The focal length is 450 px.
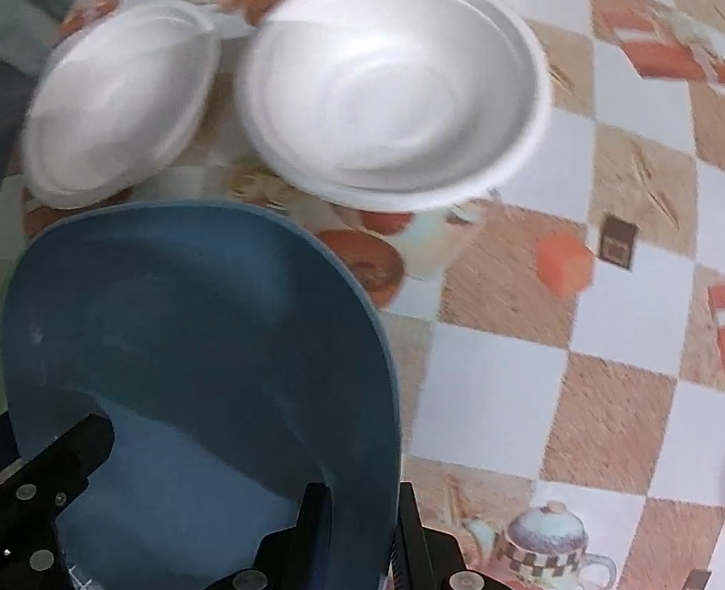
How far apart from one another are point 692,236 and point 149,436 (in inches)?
11.95

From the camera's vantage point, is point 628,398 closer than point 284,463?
No

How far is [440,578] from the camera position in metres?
0.069

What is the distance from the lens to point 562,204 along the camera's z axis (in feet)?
0.758

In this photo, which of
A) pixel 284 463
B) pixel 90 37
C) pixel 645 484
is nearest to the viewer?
pixel 284 463

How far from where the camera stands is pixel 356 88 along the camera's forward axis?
0.254m

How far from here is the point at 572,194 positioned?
0.758ft

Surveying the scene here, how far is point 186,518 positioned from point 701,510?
0.944 feet

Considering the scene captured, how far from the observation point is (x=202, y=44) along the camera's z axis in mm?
270

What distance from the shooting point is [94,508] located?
5.34 inches

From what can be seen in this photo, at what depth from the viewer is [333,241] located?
9.53 inches

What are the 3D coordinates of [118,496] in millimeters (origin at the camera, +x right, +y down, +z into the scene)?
(-93, 72, 136)

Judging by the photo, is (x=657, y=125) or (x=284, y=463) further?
(x=657, y=125)

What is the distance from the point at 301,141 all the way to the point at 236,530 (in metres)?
0.203

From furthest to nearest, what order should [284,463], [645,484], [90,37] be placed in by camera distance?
[90,37]
[645,484]
[284,463]

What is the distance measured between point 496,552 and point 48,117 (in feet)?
1.413

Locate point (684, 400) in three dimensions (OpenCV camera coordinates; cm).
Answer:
(19.0, 5.2, 20.7)

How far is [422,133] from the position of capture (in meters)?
0.246

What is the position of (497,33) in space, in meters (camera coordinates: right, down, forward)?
(0.080, -0.162, 0.228)

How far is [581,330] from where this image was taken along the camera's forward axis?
22.1cm

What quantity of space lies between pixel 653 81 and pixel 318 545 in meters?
0.332

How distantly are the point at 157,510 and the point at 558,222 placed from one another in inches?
9.38

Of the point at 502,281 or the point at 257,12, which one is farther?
the point at 257,12
